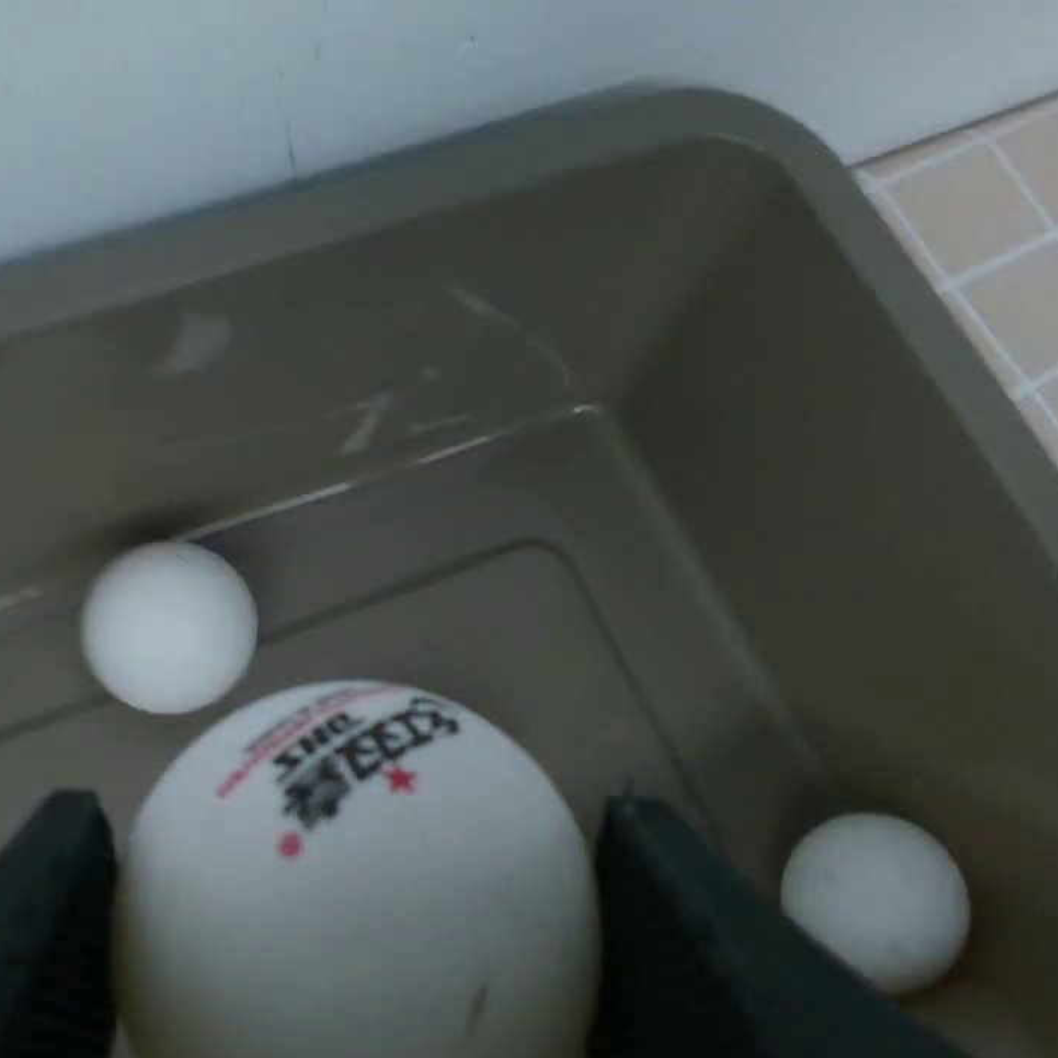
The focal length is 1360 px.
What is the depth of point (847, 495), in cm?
31.7
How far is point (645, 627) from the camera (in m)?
0.347
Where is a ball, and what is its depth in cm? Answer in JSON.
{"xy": [357, 944], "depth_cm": 9.5}
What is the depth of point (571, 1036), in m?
0.099
